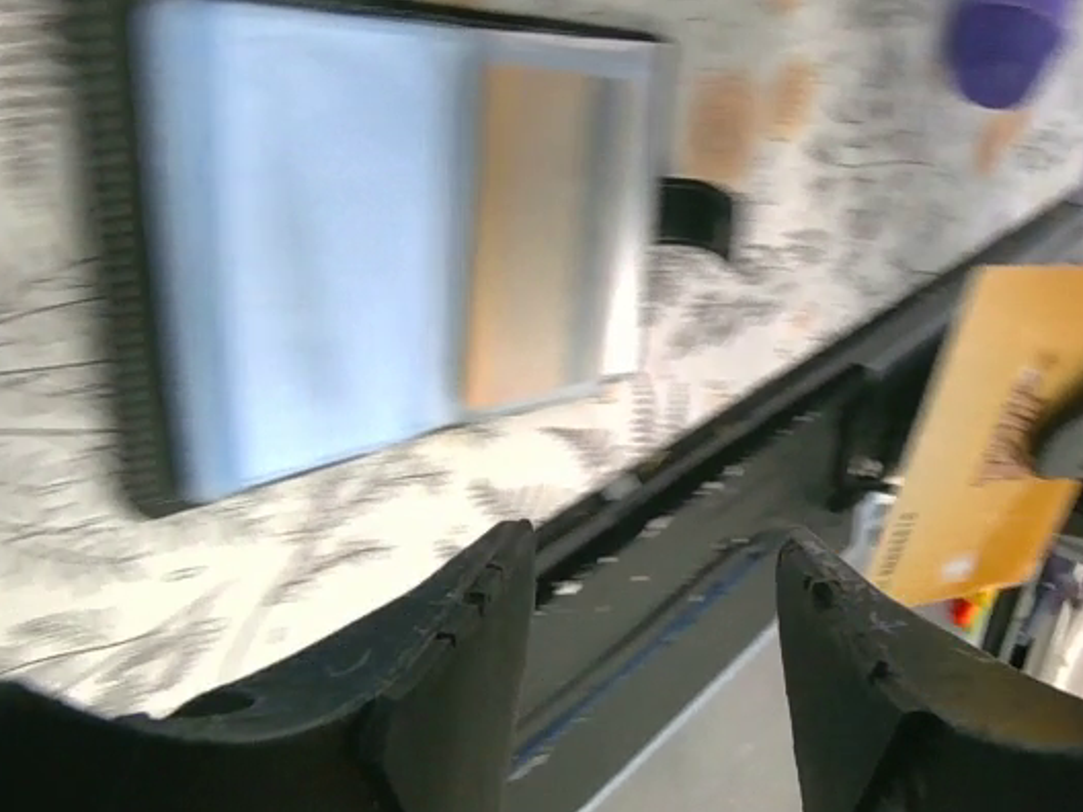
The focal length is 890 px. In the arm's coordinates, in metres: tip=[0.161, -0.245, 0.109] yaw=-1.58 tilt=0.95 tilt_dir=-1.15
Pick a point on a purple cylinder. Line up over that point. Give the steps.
Purple cylinder: pixel (1006, 27)
Going straight down, the gripper lands at: (336, 386)
Offset right in the picture ≈ 0.326 m
Offset up in the picture ≈ 0.051 m
Picture right, in the arm's axes = (cos(yaw), sin(yaw)) = (cos(-1.58), sin(-1.58)) = (-0.009, -1.000)
Picture up, in the arm's axes = (-sin(yaw), cos(yaw)) = (1.000, -0.009)
Move = offset right × picture right + offset up × picture up = 0.326 × (-0.009, -1.000) + 0.051 × (1.000, -0.009) = (0.048, -0.326) m
Target = tip + move = (0.161, -0.245) + (0.048, -0.326) = (0.209, -0.571) m
Length of the move = √(0.048² + (-0.326)²) = 0.330 m
Lined up before moving (within 0.02 m)? 0.330 ≥ 0.02, so no
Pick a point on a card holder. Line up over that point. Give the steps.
Card holder: pixel (384, 204)
Going straight down, the gripper lands at: (336, 386)
Offset right in the picture ≈ 0.020 m
Offset up in the picture ≈ 0.036 m
Picture right, in the arm's axes = (cos(yaw), sin(yaw)) = (cos(-1.58), sin(-1.58)) = (-0.009, -1.000)
Picture up, in the arm's axes = (-sin(yaw), cos(yaw)) = (1.000, -0.009)
Move = offset right × picture right + offset up × picture up = 0.020 × (-0.009, -1.000) + 0.036 × (1.000, -0.009) = (0.036, -0.020) m
Target = tip + move = (0.161, -0.245) + (0.036, -0.020) = (0.197, -0.265) m
Length of the move = √(0.036² + (-0.020)²) = 0.041 m
Lined up before moving (within 0.02 m)? 0.041 ≥ 0.02, so no
